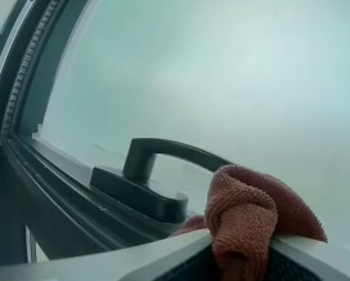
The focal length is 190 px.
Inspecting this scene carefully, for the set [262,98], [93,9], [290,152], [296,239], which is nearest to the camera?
[296,239]

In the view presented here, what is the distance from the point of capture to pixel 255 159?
157mm

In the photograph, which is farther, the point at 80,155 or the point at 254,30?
the point at 80,155

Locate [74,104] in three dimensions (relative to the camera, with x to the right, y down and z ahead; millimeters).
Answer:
(-188, -63, 364)

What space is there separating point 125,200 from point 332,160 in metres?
0.181

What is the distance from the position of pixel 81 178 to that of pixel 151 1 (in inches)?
11.03

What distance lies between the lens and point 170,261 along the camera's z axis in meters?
0.072

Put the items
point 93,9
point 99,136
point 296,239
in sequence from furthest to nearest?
1. point 93,9
2. point 99,136
3. point 296,239

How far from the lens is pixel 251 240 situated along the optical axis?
0.075m

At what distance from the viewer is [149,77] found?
25.1cm

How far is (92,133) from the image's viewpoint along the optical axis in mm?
305

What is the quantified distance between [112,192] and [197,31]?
20.1 cm

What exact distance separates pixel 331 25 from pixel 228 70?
0.116 metres

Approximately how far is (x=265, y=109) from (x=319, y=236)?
116 mm

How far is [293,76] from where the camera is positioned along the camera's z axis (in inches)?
5.76

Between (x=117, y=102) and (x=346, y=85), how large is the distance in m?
0.274

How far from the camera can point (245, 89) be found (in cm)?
17.3

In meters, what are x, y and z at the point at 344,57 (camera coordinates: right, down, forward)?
(0.144, -0.077, 0.120)

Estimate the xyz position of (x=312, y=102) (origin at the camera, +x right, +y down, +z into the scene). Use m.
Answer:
(0.113, -0.033, 0.134)

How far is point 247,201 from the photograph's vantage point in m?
0.088

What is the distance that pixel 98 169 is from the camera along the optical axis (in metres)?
0.212

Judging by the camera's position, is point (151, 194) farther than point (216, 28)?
No

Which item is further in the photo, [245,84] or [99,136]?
[99,136]
